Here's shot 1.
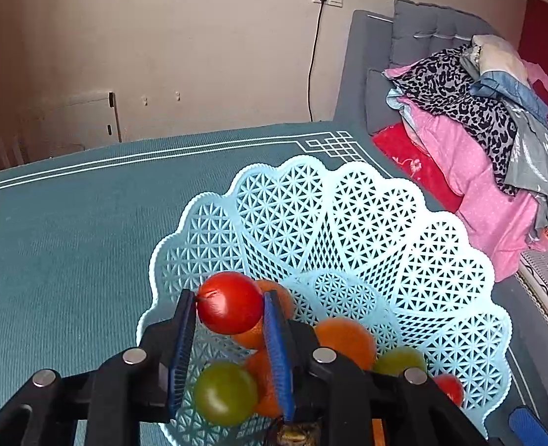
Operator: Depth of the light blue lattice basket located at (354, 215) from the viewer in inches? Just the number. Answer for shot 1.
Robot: 8.7
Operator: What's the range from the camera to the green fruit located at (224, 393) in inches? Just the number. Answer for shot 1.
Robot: 4.3
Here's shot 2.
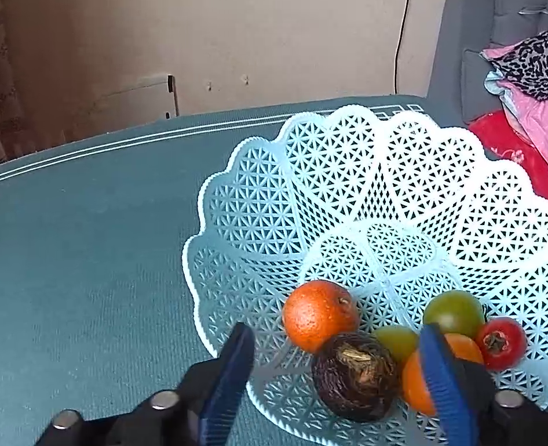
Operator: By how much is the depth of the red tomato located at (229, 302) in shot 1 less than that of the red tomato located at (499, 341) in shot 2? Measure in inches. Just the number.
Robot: 0.9
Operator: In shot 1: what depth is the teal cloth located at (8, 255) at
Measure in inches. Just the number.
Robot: 6.9
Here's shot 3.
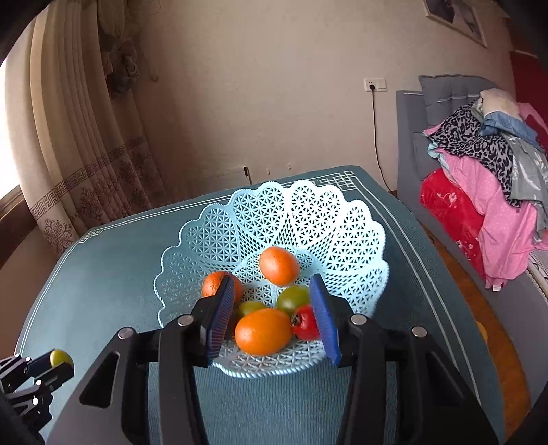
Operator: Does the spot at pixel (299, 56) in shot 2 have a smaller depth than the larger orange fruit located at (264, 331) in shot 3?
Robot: no
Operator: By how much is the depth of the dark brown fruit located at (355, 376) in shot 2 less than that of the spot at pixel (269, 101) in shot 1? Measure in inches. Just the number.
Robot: 49.6
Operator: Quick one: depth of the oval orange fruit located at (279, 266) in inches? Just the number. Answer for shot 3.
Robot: 7.5
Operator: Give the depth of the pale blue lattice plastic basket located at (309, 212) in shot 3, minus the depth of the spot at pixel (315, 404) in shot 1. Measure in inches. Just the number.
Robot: 7.1
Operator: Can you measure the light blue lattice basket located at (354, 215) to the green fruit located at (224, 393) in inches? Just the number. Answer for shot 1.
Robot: 6.1
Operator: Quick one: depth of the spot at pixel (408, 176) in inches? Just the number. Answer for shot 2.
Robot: 9.7
